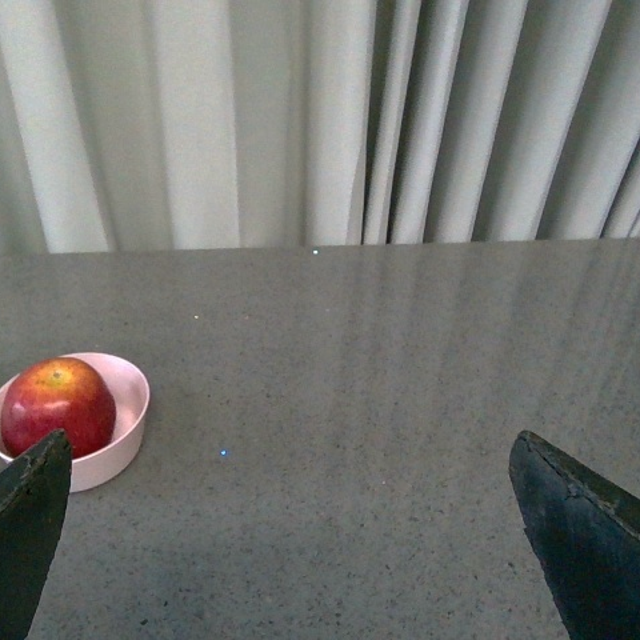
Q1. left/right distance from the fingertips to the bowl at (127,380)
A rough figure will do. Answer in a sentence.
A1. Laterally, the bowl lies away from the gripper tips by 4 inches left.

Q2. What is the projected distance from the fingertips to the bowl along the approach direction? A rough figure will do. Answer in a sentence.
A2. The approach-axis offset between the TCP and the bowl is 11 inches.

